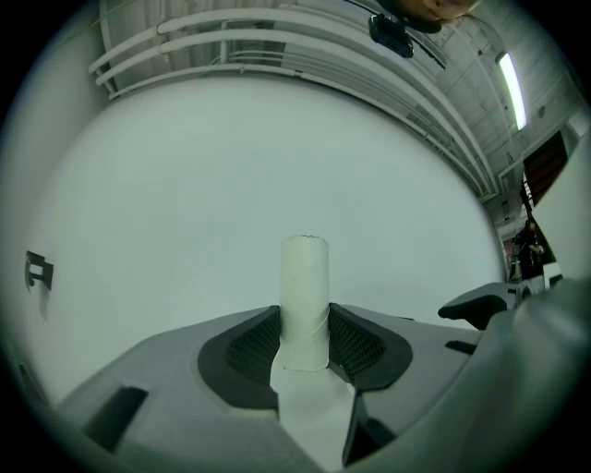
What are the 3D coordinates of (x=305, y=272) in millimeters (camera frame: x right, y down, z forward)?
(6, 29, 110)

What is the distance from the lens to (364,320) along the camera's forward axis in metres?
0.076

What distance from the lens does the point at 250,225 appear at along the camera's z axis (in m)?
0.277

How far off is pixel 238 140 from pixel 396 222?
22.03 inches

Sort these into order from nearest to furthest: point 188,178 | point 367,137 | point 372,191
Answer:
point 188,178 → point 372,191 → point 367,137

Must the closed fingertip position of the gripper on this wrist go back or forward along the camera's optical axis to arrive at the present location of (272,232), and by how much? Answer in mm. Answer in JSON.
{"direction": "forward", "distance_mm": 173}

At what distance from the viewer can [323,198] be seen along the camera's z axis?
0.345 m

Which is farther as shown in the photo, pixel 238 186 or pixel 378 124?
pixel 378 124

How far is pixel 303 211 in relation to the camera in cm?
31.7

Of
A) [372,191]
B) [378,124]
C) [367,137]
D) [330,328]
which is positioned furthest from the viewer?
[378,124]

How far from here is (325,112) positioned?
58.3cm

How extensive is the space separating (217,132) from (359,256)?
0.577m

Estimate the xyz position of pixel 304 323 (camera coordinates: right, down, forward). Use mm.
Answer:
(6, 71, 102)

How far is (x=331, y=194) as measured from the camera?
1.171 ft

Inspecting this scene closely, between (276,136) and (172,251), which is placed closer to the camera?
(172,251)

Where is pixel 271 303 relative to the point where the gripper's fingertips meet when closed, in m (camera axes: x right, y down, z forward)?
(-0.055, 0.069, 0.127)

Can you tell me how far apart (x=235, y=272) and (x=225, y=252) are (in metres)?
0.043

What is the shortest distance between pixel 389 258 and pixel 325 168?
0.315 metres

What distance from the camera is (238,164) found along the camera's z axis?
0.331 m

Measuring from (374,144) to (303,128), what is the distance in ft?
1.212

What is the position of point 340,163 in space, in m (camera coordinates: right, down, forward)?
(0.142, -0.238, 0.420)

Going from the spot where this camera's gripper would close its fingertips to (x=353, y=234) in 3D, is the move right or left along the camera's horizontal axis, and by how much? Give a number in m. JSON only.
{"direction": "right", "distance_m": 0.129}

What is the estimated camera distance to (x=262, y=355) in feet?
0.266

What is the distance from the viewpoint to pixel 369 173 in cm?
44.2

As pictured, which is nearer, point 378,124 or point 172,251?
point 172,251

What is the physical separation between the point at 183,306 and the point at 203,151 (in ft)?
1.320

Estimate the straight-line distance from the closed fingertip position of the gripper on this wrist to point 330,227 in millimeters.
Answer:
231
